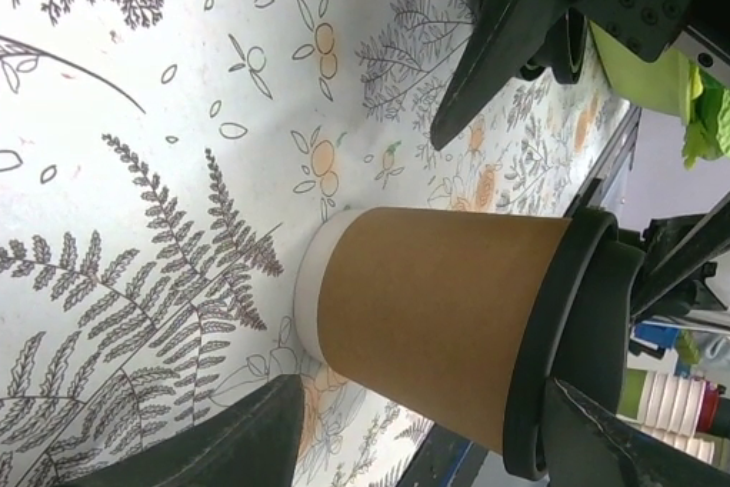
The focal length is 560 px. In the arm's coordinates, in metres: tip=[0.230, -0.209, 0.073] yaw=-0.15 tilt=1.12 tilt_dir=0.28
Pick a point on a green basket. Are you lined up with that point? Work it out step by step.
Green basket: pixel (659, 84)
Going straight down, the gripper lands at: (242, 334)
Error right in the image ≈ 0.440 m
Error up in the image ≈ 0.042 m
Image right, in the arm's axes = (cos(yaw), sin(yaw)) = (cos(-0.15), sin(-0.15)) = (0.989, -0.149)
Image up, in the arm's axes = (-sin(yaw), cos(yaw)) = (0.149, 0.989)
Move = error right * image right + error up * image up = 0.440 * (0.989, -0.149) + 0.042 * (0.149, 0.989) = (0.441, -0.024) m
Target = tip + move = (0.230, -0.209) + (0.441, -0.024) = (0.671, -0.233) m
Length of the move = sqrt(0.441^2 + (-0.024)^2) = 0.442 m
Lined up (within 0.02 m)? 0.442 >= 0.02, so no
